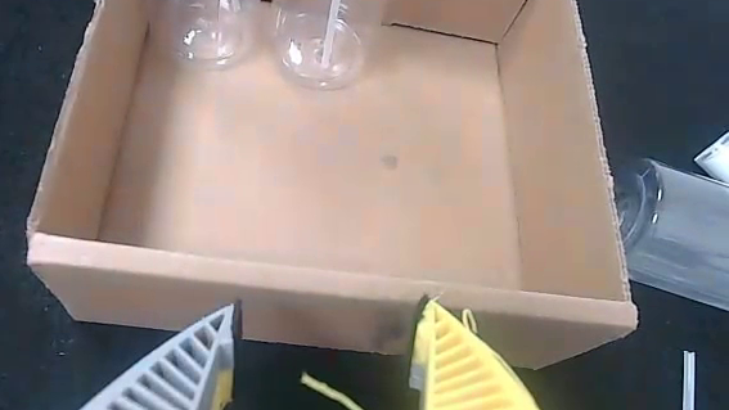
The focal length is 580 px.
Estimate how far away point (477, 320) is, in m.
0.146
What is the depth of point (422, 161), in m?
0.236
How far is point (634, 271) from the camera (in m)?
0.212
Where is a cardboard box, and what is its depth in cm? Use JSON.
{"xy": [331, 305], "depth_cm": 15.3}
